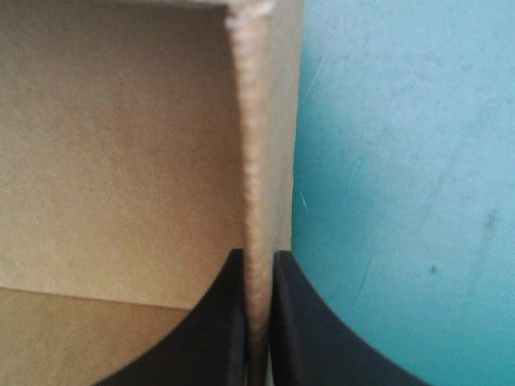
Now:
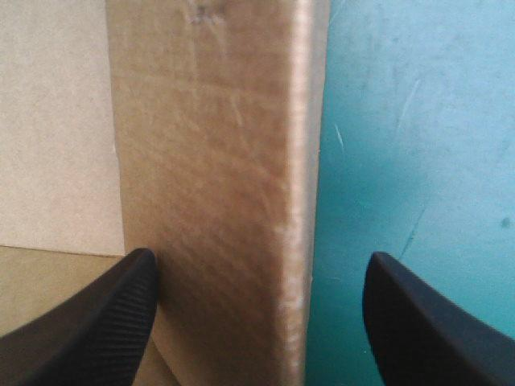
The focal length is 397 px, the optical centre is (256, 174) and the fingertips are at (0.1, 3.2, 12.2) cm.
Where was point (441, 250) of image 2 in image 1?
[387, 293]
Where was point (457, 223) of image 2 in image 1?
[397, 271]
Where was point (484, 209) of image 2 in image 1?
[416, 259]
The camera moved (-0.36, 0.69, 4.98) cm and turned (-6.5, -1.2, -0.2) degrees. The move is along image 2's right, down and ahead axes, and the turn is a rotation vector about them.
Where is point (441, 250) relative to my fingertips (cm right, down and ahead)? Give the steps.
Same point in image 1: (387, 293)
Lens distortion: small
With the camera's turn undone = (387, 293) rotated by (6.5, 1.2, 0.2) degrees = (392, 246)
Parallax in x = 392 - 441 = -49 px
Pixels from centre = 392 - 256 = 136 px
Depth = (focal length * move right - pixels from centre * move ahead) / parallax = (397 * (-0.36) - 136 * 4.98) / (-49) = (-142.92 - 677.28) / (-49) = -820.2 / (-49) = 16.7 cm
Right of the camera = (x - centre x) * depth / focal length = (441 - 256) * 16.7 / 397 = 7.8 cm
Down from the camera = (y - centre y) * depth / focal length = (250 - 174) * 16.7 / 397 = 3.2 cm
From the fingertips = (right, down, depth) - fingertips = (7.8, 3.2, 16.7) - (0.1, 3.2, 12.2) = (7.7, 0.0, 4.5) cm
Would the fingertips close on that exact spot? no
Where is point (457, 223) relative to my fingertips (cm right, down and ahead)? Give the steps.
Same point in image 1: (397, 271)
Lens distortion: small
With the camera's turn undone = (397, 271) rotated by (6.5, 1.2, 0.2) degrees = (403, 225)
Parallax in x = 403 - 457 = -54 px
Pixels from centre = 403 - 256 = 147 px
Depth = (focal length * move right - pixels from centre * move ahead) / parallax = (397 * (-0.36) - 147 * 4.98) / (-54) = (-142.92 - 732.06) / (-54) = -874.98 / (-54) = 16.2 cm
Right of the camera = (x - centre x) * depth / focal length = (457 - 256) * 16.2 / 397 = 8.2 cm
Down from the camera = (y - centre y) * depth / focal length = (223 - 174) * 16.2 / 397 = 2.0 cm
From the fingertips = (right, down, depth) - fingertips = (8.2, 2.0, 16.2) - (0.1, 3.2, 12.2) = (8.1, -1.2, 4.0) cm
Would the fingertips close on that exact spot? no
